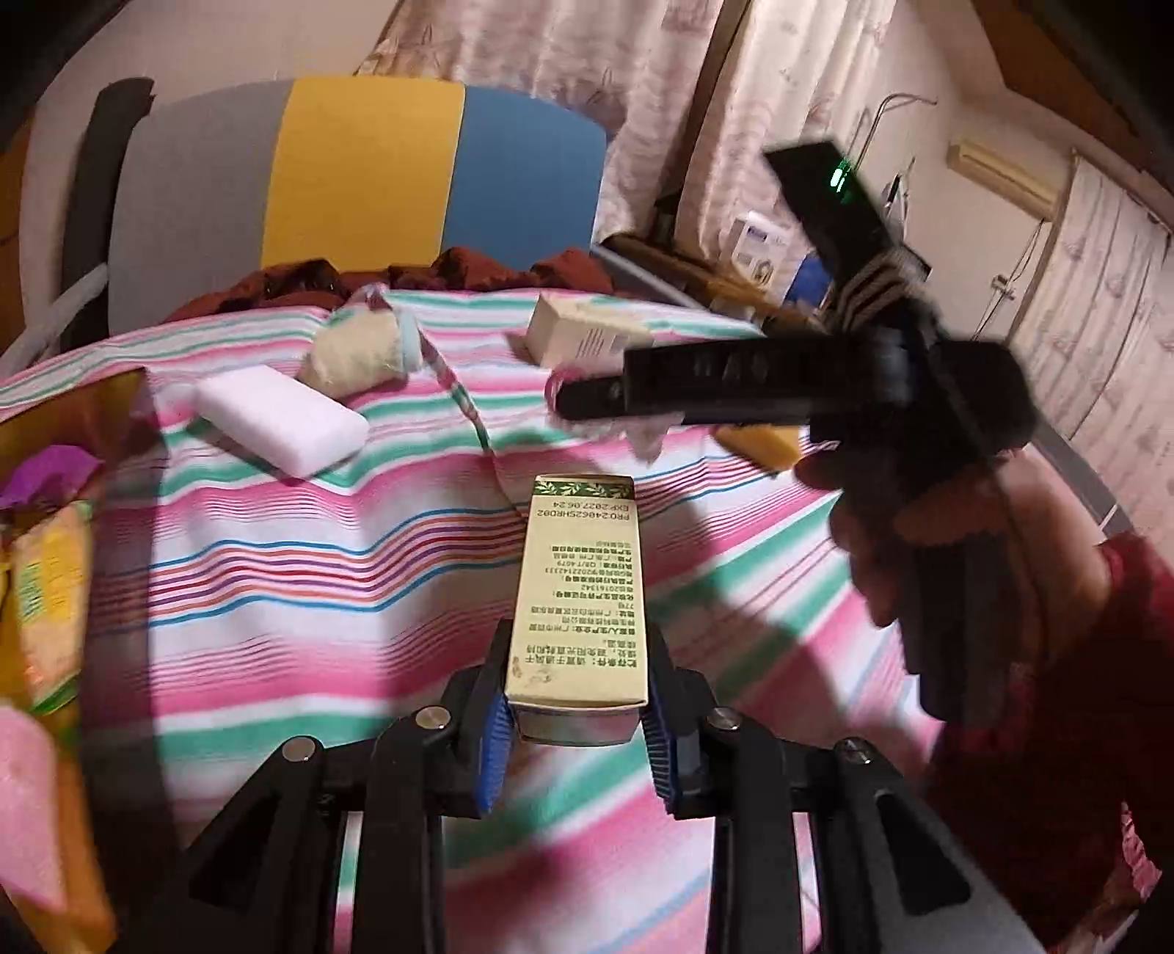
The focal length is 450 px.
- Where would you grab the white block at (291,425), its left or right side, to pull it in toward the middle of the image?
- right
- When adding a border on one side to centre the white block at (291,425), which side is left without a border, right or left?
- right
